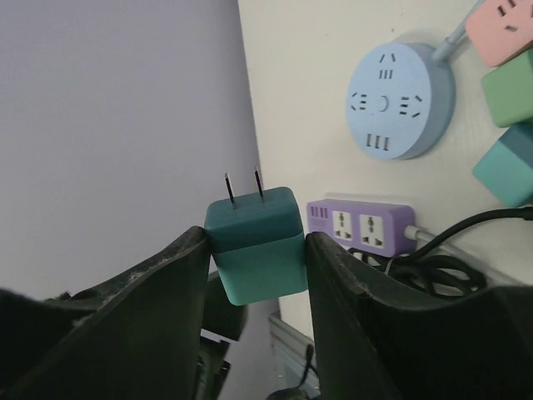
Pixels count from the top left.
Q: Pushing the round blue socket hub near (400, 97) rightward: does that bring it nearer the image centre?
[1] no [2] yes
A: [1] no
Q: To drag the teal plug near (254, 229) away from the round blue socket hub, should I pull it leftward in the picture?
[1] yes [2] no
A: [1] yes
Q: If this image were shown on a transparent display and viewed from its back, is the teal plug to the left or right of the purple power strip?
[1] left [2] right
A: [2] right
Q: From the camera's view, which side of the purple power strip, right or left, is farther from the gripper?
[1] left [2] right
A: [2] right
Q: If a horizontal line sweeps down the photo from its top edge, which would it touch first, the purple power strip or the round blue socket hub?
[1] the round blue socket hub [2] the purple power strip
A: [1] the round blue socket hub
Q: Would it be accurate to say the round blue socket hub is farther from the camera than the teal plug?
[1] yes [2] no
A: [1] yes
